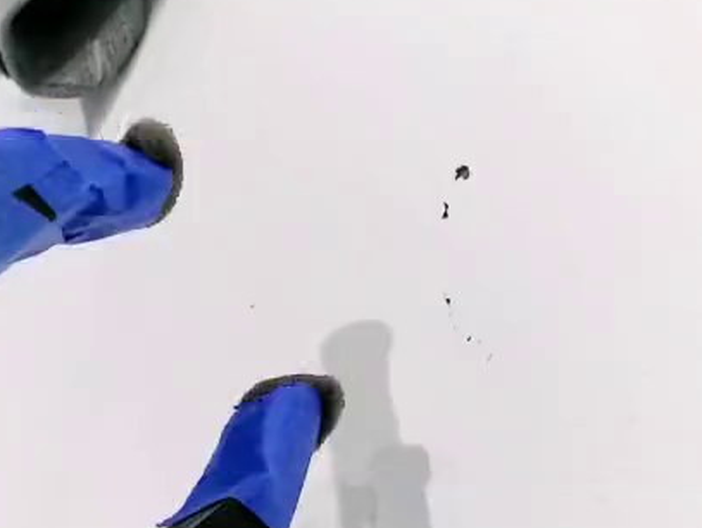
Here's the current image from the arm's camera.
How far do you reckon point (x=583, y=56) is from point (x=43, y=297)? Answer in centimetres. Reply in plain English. As the crow flies, point (x=583, y=56) to point (x=43, y=297) is 18.5cm.
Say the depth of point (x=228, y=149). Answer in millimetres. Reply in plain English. Point (x=228, y=149) appears at a camera distance of 207mm.
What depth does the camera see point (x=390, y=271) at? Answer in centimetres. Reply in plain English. Point (x=390, y=271) lies at roughly 15.7cm from the camera.
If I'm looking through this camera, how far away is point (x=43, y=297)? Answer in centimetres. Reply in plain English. Looking through the camera, point (x=43, y=297) is about 25.2cm away.
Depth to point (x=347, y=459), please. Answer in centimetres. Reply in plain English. Along the camera's viewing axis, point (x=347, y=459) is 15.2cm out.
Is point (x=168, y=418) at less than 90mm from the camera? Nope.
